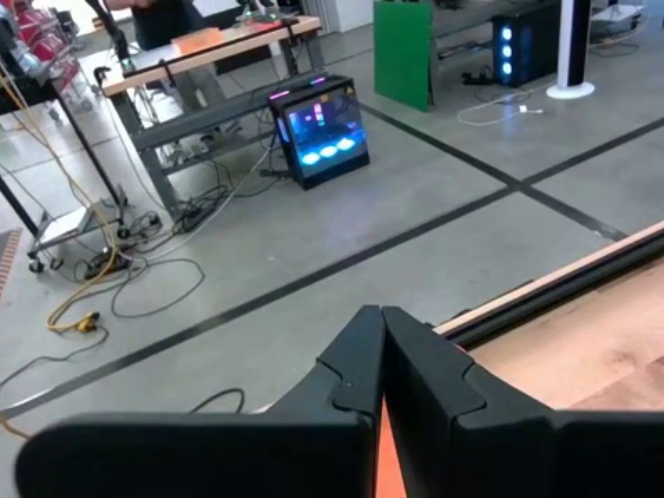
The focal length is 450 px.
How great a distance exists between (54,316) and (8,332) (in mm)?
222

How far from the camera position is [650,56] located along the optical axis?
125.35 inches

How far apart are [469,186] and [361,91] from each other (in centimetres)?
206.7

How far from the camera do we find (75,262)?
262.7 centimetres

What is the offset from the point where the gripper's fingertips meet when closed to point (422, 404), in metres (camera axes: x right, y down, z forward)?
(0.003, 0.005, -0.038)

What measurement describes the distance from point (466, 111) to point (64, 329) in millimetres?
2799

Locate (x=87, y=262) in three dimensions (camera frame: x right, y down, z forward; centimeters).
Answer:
(-140.3, 7.6, 258.5)

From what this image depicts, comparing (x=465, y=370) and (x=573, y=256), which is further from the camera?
(x=573, y=256)

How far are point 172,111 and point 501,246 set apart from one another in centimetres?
222.3

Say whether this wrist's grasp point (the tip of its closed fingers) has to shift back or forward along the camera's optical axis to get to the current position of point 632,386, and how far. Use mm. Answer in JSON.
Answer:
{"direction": "forward", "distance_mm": 263}

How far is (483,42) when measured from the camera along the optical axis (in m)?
3.903

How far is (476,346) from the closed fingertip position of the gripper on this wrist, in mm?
366

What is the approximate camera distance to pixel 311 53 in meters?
2.723

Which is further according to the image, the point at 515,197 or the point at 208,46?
the point at 208,46

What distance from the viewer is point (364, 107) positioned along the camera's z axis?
12.090ft

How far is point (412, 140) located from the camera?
116.90 inches

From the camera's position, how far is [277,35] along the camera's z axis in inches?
97.24

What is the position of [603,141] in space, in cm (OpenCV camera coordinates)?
(147.1, -58.0, 238.5)

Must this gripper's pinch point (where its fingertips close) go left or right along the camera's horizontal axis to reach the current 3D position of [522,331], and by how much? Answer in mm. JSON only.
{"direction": "right", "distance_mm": 180}

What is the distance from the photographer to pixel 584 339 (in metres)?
0.421

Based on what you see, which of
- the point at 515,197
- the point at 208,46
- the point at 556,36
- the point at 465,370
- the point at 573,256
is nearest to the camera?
the point at 465,370

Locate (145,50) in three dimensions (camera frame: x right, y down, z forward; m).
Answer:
(-1.068, -1.141, 2.585)

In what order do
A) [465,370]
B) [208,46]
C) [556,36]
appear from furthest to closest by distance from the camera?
[556,36], [208,46], [465,370]

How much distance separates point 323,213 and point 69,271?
1.496m

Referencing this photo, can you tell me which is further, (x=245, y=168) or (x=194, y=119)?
(x=245, y=168)

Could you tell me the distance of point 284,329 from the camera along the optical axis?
1.788m

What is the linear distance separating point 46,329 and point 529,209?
2.362 meters
